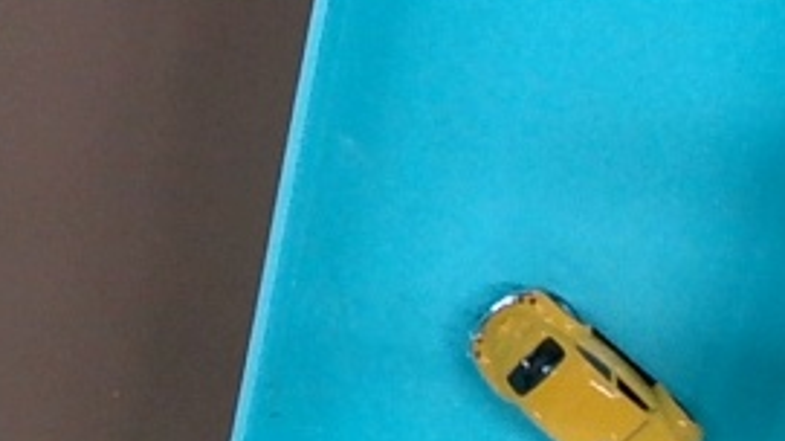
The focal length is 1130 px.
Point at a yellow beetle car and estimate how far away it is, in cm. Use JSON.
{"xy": [546, 361], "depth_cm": 45.5}
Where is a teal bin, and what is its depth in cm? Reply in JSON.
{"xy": [771, 140], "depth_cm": 45.7}
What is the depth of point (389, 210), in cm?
47.5
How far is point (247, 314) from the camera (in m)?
0.49
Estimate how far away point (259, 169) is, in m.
0.47
